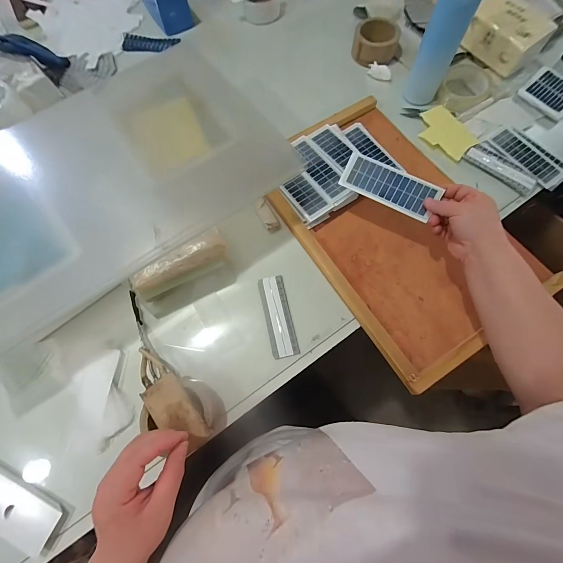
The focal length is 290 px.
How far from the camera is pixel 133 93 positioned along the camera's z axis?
470 mm

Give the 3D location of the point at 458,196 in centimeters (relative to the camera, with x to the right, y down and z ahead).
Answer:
(25.0, -12.0, 41.0)

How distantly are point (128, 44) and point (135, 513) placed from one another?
0.910 metres

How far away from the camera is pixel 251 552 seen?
0.764 feet

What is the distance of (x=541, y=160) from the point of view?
1.757ft

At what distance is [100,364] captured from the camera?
43.2cm

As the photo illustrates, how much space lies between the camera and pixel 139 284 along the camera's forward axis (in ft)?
1.359

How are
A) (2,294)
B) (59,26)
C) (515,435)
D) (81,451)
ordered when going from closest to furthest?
(515,435), (2,294), (81,451), (59,26)

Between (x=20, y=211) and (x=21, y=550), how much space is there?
0.433 m

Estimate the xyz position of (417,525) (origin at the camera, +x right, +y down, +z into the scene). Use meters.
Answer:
(0.094, 0.170, 0.203)

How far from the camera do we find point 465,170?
1.787 feet

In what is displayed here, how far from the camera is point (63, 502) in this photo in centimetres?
37.7

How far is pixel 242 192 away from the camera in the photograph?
1.349 feet

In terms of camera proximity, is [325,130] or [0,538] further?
[325,130]

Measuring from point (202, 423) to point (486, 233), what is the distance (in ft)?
1.407

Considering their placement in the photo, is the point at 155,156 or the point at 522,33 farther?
the point at 522,33

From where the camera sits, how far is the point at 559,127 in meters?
0.562

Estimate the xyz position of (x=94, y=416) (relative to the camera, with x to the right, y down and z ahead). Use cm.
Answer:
(-26.5, 19.0, 41.0)

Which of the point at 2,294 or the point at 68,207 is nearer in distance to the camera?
the point at 2,294

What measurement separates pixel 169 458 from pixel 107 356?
22.0 cm

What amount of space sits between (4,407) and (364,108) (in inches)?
31.34

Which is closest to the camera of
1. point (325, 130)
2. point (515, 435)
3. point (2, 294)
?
point (515, 435)

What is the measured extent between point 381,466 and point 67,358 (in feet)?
1.477
